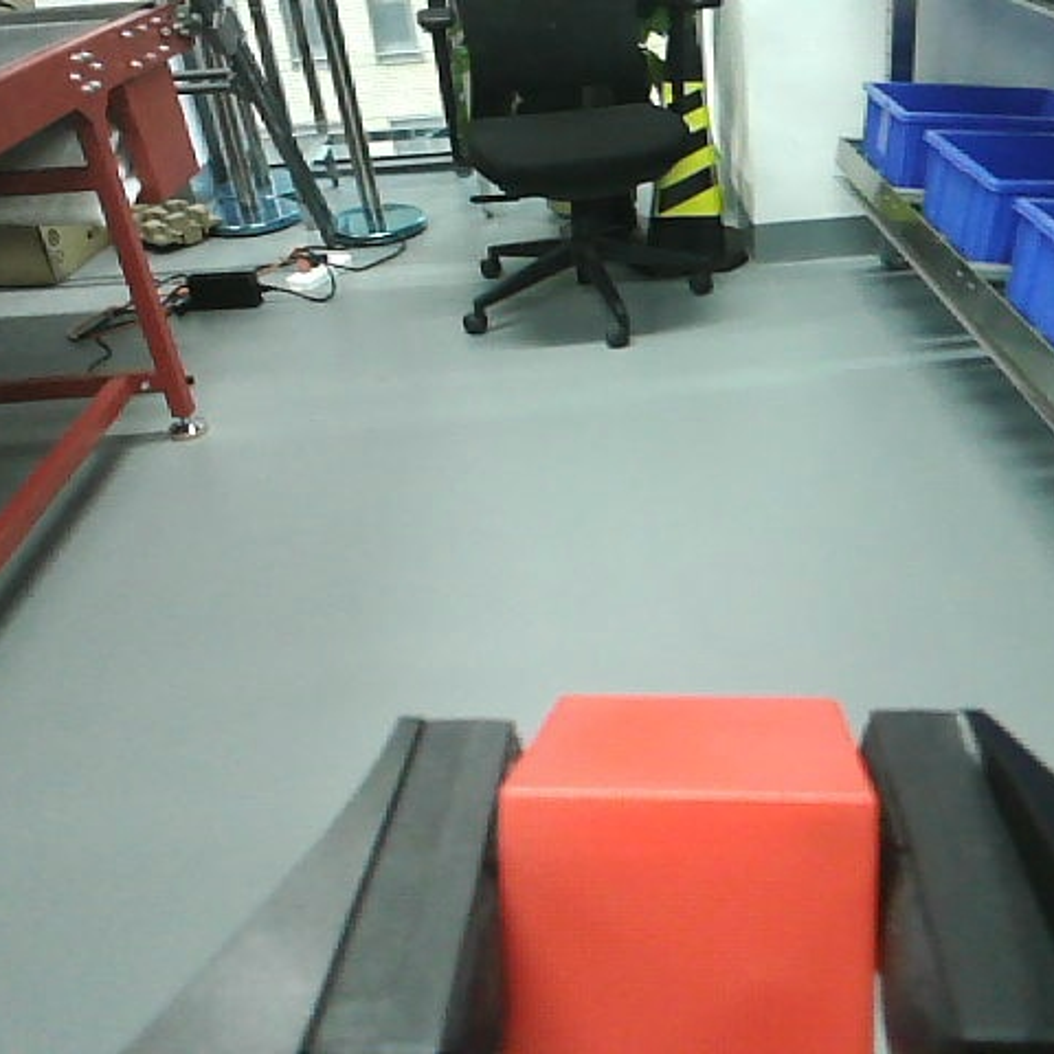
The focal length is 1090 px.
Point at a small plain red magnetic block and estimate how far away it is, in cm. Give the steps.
Location: (690, 839)
Edge pixels: (501, 875), (875, 875)
Size in pixels = 875 − 501 = 374 px
Real size ≈ 3.3 cm
Distance = focal length × real size / size in pixels = 1090 × 3.3 / 374 = 9.6 cm
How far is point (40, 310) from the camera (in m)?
2.996
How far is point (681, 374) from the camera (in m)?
2.429
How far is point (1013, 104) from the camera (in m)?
2.612
